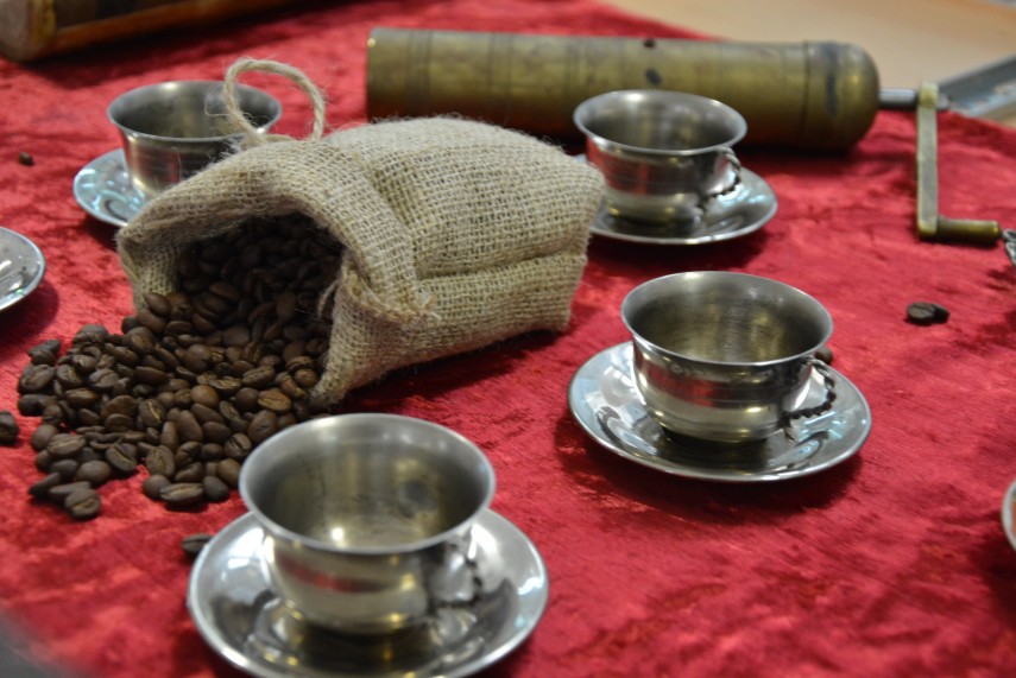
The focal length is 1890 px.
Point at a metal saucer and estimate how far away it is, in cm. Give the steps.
Position in the image: (706, 458)
Edges: (570, 409), (858, 447)
Apparent size = √((858 - 570)² + (447 - 409)²) = 290 px
True size ≈ 8.3 cm
Distance from the camera = focal length × true size / apparent size = 1890 × 8.3 / 290 = 54.1 cm
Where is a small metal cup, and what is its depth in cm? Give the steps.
Position in the image: (368, 518)
Edges: (245, 501), (468, 534)
Apparent size = √((468 - 245)² + (534 - 501)²) = 225 px
True size ≈ 5.7 cm
Distance from the camera = focal length × true size / apparent size = 1890 × 5.7 / 225 = 47.9 cm
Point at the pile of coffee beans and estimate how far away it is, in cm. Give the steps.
Position in the image: (187, 374)
Edges: (32, 493), (339, 255)
Apparent size = √((339 - 32)² + (493 - 255)²) = 388 px
True size ≈ 11.4 cm
Distance from the camera = focal length × true size / apparent size = 1890 × 11.4 / 388 = 55.5 cm
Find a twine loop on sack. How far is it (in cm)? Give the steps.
Position in the image: (273, 70)
Edges: (222, 89), (323, 109)
Apparent size = √((323 - 222)² + (109 - 89)²) = 103 px
True size ≈ 3.2 cm
Distance from the camera = focal length × true size / apparent size = 1890 × 3.2 / 103 = 58.7 cm
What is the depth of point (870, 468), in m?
0.551
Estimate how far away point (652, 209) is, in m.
0.671
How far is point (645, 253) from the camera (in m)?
0.685
